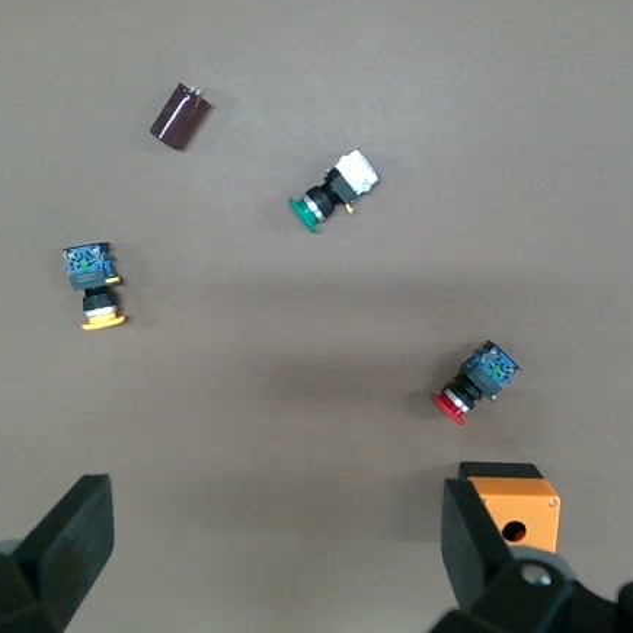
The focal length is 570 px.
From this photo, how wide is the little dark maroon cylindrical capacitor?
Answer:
approximately 31 millimeters
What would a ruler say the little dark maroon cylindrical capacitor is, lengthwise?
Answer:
approximately 54 millimeters
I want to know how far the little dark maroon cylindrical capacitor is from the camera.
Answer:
approximately 491 millimeters
